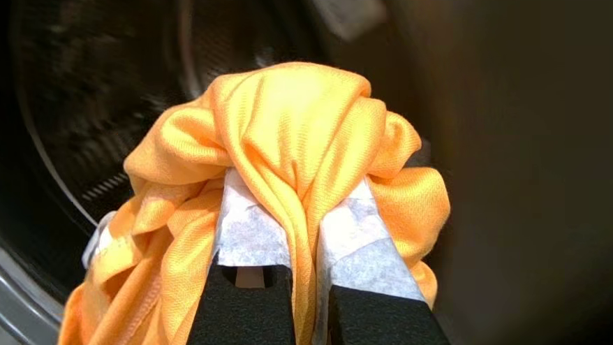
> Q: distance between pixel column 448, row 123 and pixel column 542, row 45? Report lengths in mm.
77
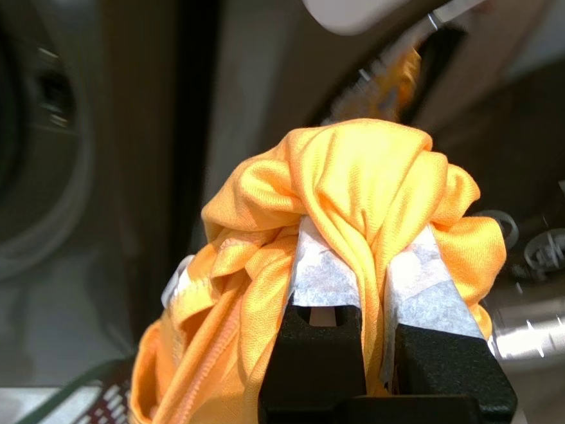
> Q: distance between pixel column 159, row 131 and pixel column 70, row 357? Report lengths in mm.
468
